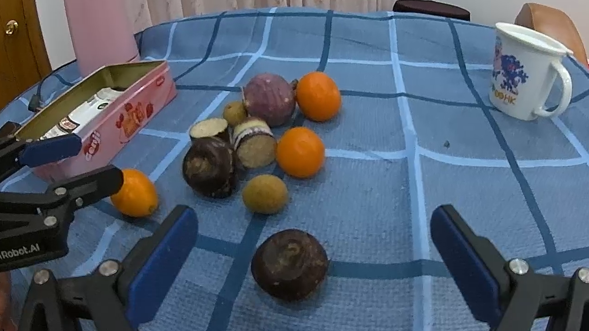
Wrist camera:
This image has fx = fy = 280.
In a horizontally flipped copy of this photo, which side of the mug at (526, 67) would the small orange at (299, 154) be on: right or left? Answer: right
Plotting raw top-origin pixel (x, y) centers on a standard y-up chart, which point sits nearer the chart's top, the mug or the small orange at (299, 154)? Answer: the small orange
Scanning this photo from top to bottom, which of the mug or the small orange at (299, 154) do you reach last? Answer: the small orange
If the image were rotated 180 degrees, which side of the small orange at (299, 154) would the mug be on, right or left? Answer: left
